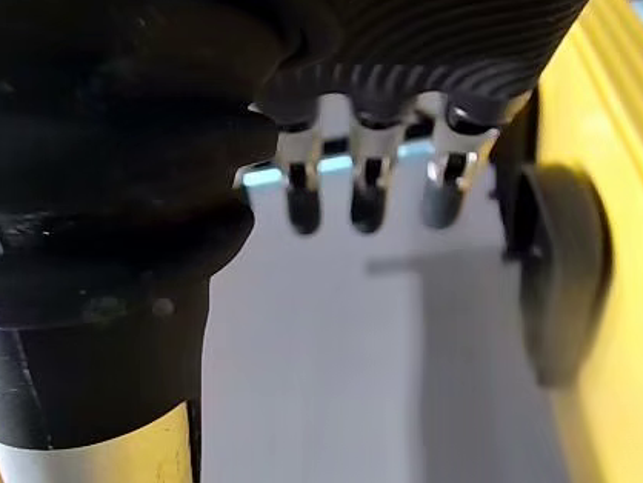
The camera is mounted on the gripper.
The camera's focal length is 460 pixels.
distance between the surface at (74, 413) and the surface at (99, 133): 1.5 in
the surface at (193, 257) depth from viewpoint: 2.4 in
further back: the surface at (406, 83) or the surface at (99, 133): the surface at (406, 83)
